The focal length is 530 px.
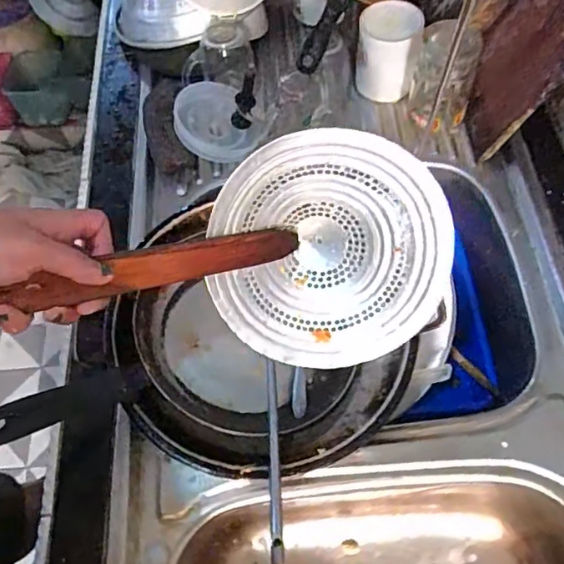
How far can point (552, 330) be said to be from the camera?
22.63 inches

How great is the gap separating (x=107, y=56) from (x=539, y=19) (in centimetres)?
59.3

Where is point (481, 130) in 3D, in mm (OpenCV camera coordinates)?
(251, -190, 668)

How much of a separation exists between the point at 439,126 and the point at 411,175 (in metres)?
0.307

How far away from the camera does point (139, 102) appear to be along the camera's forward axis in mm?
744

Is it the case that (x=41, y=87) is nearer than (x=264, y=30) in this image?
No

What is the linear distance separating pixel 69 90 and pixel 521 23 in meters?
1.424

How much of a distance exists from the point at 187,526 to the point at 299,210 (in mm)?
315

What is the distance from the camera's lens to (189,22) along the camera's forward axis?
2.388 ft

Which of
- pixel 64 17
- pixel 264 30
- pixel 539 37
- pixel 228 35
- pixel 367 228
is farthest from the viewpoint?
pixel 64 17

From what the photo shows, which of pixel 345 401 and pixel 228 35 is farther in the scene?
pixel 228 35

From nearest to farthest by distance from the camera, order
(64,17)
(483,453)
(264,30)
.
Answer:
1. (483,453)
2. (264,30)
3. (64,17)

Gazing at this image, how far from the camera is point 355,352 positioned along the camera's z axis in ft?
1.569

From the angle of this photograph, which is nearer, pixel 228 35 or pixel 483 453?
pixel 483 453

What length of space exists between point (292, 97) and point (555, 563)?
60.5 centimetres

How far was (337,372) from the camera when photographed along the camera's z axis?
1.905ft

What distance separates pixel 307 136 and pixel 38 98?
1.564m

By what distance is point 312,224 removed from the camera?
470 millimetres

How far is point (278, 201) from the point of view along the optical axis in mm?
448

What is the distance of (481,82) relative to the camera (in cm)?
67.3

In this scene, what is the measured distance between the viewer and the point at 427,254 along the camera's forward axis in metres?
0.446

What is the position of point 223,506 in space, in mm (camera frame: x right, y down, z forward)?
(-57, 216, 512)

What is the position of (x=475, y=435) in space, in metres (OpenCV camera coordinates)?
(0.191, 0.151, 0.525)
